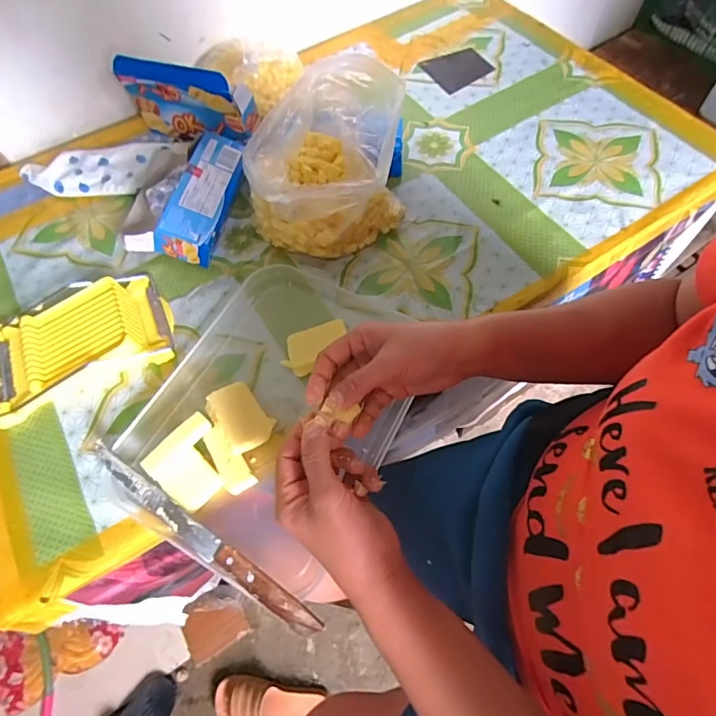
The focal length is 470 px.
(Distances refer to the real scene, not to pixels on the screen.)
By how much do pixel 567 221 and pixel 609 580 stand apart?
0.467m

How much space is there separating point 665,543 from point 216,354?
1.454ft

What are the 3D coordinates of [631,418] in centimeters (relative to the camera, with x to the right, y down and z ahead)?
(15.3, 3.3, 26.5)

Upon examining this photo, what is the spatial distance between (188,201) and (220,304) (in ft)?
0.438

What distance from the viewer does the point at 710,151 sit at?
61.9 cm

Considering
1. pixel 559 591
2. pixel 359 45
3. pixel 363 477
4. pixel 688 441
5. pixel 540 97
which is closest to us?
pixel 688 441

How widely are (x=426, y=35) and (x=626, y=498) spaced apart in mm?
828

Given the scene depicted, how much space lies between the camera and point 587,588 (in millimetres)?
272

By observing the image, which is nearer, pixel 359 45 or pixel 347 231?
pixel 347 231

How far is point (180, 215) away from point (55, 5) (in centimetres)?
34.1

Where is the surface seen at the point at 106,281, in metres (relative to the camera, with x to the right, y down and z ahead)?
(-0.292, -0.091, 0.534)

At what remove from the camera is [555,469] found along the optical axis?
14.00 inches

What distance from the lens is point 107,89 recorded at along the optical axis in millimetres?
685

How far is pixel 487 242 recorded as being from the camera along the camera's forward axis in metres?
0.583

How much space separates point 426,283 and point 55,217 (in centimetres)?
51.6

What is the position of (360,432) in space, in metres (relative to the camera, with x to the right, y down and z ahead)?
(0.002, 0.058, 0.384)

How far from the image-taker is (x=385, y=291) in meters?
0.559

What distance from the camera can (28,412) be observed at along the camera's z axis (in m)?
0.501

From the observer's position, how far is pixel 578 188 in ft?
1.994

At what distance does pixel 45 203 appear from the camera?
64.4 centimetres

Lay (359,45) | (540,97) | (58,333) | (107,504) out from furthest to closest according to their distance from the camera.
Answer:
(359,45), (540,97), (58,333), (107,504)

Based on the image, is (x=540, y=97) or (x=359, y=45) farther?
(x=359, y=45)
